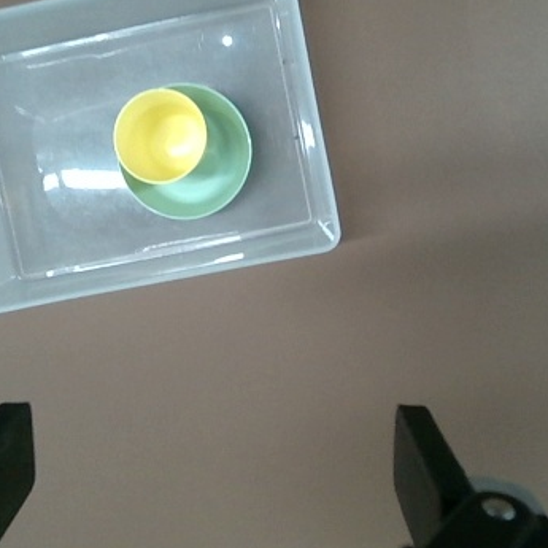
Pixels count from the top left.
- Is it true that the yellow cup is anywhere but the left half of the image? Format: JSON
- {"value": "no"}
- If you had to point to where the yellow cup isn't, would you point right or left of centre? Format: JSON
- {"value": "right"}
